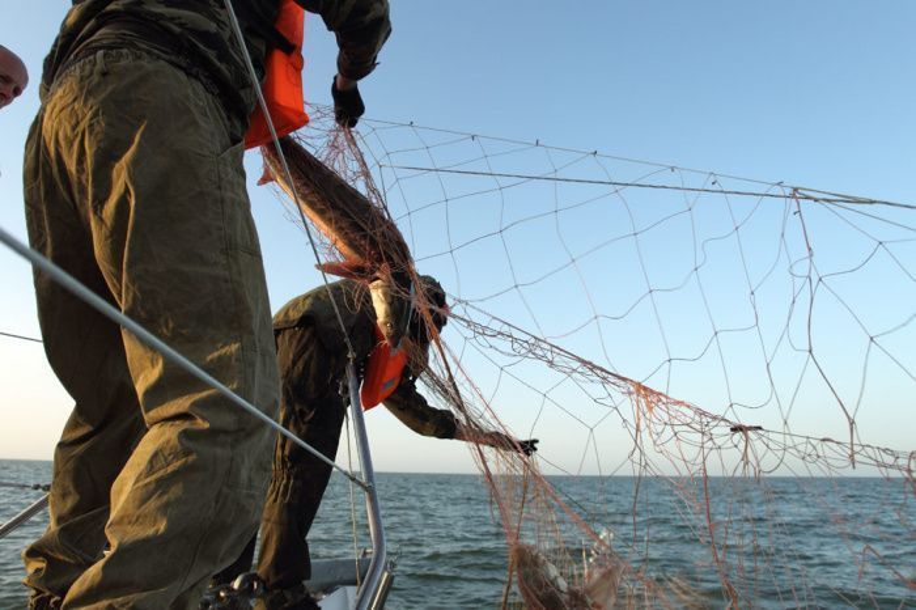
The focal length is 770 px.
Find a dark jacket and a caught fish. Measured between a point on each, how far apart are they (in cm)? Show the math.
Dark jacket: pixel (361, 346), depth ~ 214.7 cm
Caught fish: pixel (351, 232), depth ~ 200.5 cm
Gap across the image ~ 30.5 cm
Depth gap = 214.7 - 200.5 = 14.2 cm
Distance = sqrt(gap across the image**2 + depth gap**2) = sqrt(30.5**2 + 14.2**2) = 33.6 cm
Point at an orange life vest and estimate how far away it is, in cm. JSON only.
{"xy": [381, 372], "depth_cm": 218.0}
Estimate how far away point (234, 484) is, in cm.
95.8
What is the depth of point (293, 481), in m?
1.922
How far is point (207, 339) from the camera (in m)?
0.989
